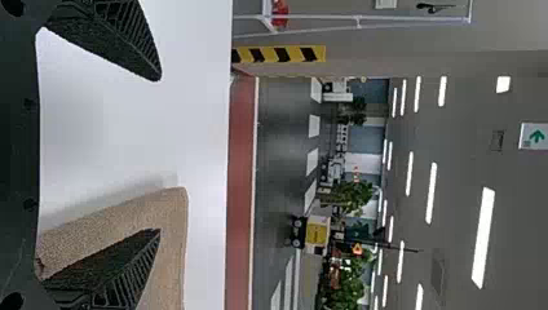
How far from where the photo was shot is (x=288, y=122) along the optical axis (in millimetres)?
4557

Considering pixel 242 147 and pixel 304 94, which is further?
pixel 304 94

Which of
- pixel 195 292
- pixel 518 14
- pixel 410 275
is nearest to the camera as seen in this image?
pixel 195 292

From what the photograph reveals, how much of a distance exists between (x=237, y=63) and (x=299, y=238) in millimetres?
4123

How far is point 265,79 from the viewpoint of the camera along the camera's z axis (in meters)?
3.320

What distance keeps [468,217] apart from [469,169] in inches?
27.00

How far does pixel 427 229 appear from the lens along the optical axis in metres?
5.895

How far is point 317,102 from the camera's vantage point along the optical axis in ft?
24.618

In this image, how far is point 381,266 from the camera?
10998 millimetres

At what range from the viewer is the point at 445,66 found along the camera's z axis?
1.998 metres

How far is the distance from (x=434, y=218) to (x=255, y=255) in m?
3.938

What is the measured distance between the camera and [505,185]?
306.9 cm

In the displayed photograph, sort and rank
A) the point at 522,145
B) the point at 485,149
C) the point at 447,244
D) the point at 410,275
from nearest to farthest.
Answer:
the point at 522,145
the point at 485,149
the point at 447,244
the point at 410,275

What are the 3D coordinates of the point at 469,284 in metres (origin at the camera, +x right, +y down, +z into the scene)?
(2.643, 1.773, 3.741)

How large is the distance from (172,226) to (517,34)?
6.841 ft

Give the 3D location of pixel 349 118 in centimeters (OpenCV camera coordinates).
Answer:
(372.0, -175.8, 1380.5)

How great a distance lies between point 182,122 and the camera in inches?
14.63

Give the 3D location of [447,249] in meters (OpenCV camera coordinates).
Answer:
(2.914, 1.615, 4.653)

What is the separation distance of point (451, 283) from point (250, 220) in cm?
350.5

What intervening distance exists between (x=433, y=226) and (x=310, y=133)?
3.271 m

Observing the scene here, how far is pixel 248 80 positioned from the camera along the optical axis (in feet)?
9.257

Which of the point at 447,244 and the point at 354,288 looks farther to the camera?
the point at 354,288

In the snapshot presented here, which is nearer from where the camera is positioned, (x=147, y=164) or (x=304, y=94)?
(x=147, y=164)
